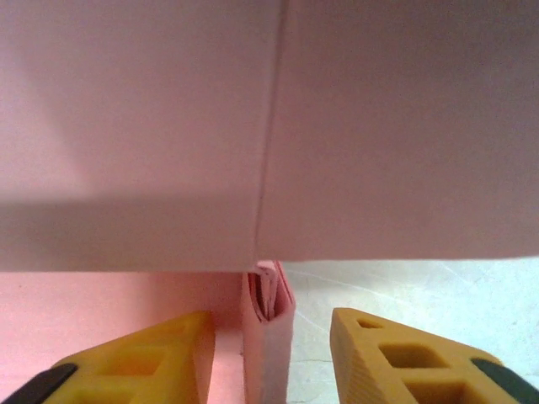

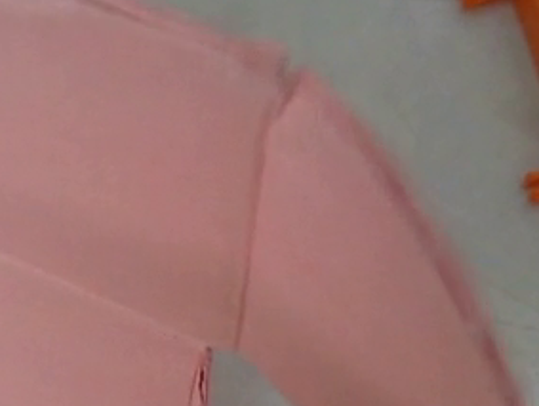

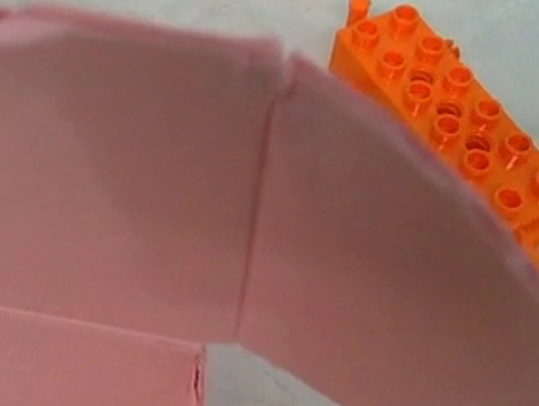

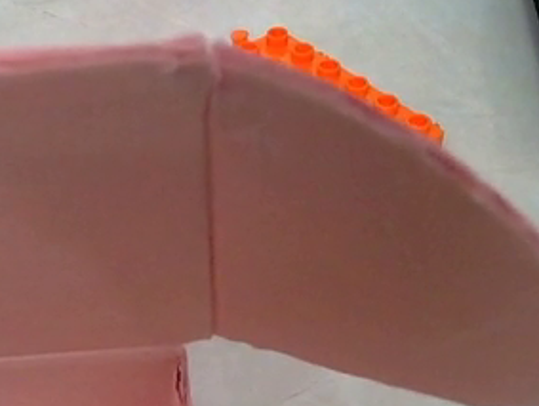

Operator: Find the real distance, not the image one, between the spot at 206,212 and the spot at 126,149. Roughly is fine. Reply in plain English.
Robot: Measured in 3D, the distance from the spot at 206,212 to the spot at 126,149 is 10mm.
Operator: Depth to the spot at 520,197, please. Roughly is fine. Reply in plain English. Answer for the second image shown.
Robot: The image puts the spot at 520,197 at a depth of 228mm.
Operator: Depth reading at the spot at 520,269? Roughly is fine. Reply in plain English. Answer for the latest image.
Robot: The spot at 520,269 lies at roughly 75mm from the camera.
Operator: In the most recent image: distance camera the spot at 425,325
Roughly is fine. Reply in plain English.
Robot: The spot at 425,325 is at a depth of 79mm.
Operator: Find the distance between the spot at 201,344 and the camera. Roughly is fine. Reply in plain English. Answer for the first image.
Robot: The camera sees the spot at 201,344 at a depth of 80mm.
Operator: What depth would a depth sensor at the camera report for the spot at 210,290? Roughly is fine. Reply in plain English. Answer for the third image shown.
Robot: The camera is separated from the spot at 210,290 by 76mm.
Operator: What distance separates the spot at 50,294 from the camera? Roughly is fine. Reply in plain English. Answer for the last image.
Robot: The scene depth at the spot at 50,294 is 73mm.
